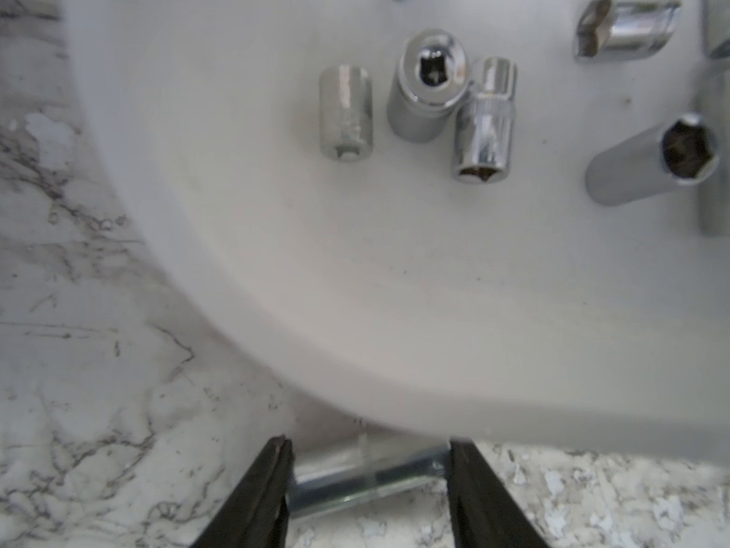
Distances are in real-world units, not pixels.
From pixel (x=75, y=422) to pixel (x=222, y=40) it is 121 mm.
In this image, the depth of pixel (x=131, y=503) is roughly 97 mm.
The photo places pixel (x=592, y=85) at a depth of 103 mm.
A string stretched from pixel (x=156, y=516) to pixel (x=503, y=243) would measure 140 mm.
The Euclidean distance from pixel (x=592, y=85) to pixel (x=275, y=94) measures 104 mm.
